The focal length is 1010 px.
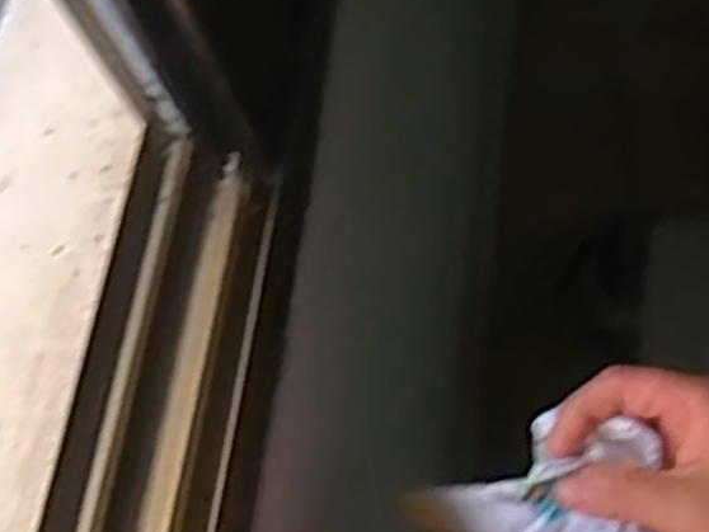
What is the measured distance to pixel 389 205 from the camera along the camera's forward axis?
1293 mm

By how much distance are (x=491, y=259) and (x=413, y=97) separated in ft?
0.811

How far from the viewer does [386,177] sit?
127.2 cm

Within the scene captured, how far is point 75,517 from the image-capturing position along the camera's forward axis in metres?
0.394

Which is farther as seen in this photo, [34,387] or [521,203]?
[521,203]

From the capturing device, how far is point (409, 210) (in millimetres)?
1294

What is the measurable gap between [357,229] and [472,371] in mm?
252

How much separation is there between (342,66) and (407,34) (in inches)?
3.43

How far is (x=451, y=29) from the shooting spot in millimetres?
1140

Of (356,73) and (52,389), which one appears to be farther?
(356,73)

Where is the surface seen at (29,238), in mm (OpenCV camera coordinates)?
(-137, -13, 451)

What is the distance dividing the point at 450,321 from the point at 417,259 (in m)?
0.099

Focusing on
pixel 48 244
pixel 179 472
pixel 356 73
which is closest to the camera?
pixel 179 472

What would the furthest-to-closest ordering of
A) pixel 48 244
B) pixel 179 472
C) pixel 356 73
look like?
pixel 356 73
pixel 48 244
pixel 179 472

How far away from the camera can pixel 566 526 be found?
0.418 m

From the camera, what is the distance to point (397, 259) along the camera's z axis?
4.334 ft

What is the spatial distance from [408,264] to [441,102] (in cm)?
23.1

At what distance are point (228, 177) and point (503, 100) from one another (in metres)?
0.821

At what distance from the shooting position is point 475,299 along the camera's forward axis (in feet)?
4.389

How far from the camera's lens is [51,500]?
39.4 centimetres

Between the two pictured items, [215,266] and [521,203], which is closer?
[215,266]

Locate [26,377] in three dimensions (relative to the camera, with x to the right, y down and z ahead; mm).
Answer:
(-129, 44, 425)

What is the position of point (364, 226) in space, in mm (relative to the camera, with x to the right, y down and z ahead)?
(16, -52, 1304)
